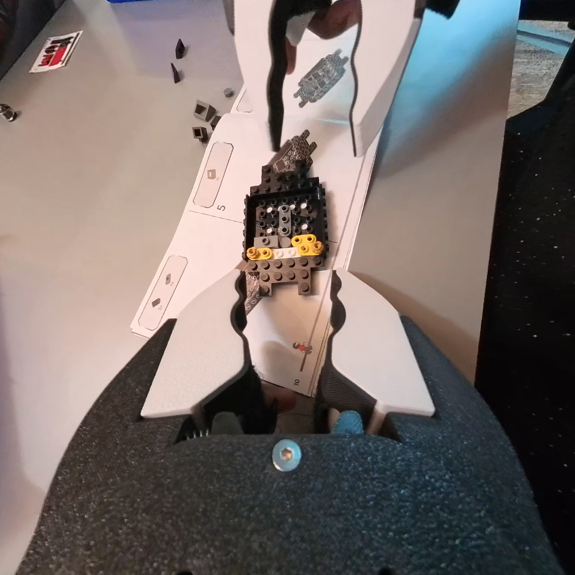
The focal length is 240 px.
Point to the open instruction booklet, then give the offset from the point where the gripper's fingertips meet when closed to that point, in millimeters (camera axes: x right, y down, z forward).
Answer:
(211, 249), offset (-54, -19, 27)

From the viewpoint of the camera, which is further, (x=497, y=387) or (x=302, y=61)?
(x=302, y=61)

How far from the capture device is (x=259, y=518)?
42 millimetres

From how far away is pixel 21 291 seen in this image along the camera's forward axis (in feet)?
0.63

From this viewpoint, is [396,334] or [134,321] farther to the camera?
[134,321]

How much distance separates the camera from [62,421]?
152 millimetres

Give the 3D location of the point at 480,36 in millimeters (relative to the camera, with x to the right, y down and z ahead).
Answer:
(148, -192, 185)

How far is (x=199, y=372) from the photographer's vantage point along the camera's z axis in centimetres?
7.2

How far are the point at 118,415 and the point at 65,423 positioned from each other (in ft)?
0.47

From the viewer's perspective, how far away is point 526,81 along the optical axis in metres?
1.00

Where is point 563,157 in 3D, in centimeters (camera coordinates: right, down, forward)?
(16.2, -7.6, 14.2)

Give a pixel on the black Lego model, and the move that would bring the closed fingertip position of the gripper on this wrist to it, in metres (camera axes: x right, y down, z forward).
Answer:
(284, 264), offset (-0.001, -0.006, 0.006)

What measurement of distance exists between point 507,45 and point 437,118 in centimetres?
8.2

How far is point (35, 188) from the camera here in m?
0.23

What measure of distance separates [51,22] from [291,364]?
1.808 ft

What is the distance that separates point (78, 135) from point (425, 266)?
336 millimetres

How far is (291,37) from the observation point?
0.15 meters

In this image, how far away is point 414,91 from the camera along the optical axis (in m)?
0.18

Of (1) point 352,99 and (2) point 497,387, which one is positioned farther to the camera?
(1) point 352,99
